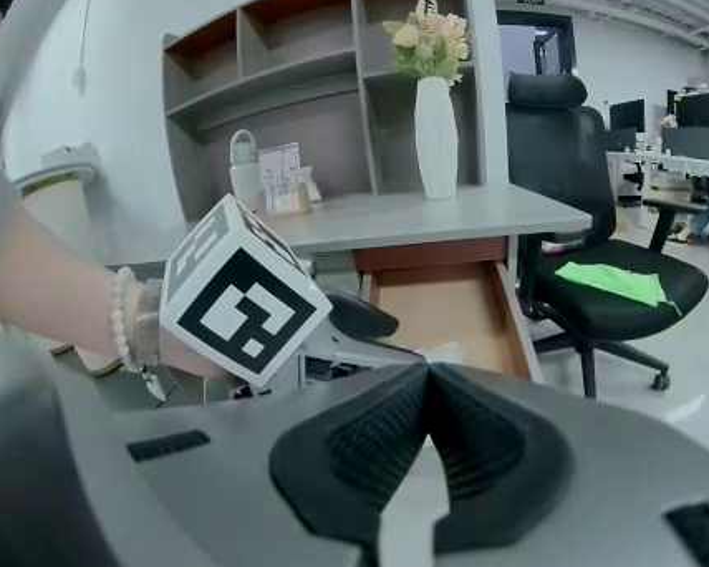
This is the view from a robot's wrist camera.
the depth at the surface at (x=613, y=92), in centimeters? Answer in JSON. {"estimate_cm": 155.6}
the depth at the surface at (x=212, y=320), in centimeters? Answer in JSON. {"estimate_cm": 13.3}
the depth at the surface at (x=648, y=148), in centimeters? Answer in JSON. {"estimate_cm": 110.3}
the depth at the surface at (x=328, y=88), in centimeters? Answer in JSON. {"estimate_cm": 55.2}
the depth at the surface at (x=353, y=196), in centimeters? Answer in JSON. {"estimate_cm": 60.8}
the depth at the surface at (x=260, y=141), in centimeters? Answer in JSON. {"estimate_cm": 68.0}
